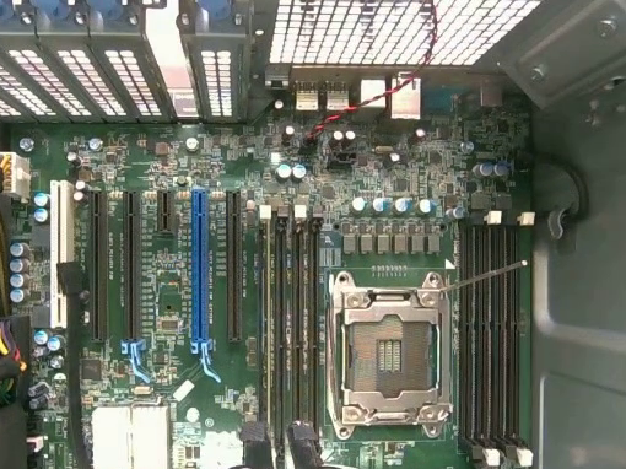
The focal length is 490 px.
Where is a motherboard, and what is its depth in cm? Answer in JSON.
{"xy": [275, 269], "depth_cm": 29.5}
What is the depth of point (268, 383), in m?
0.294
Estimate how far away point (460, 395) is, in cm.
29.9
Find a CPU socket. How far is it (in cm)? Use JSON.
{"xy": [390, 334], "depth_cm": 29.6}
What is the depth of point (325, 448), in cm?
29.7
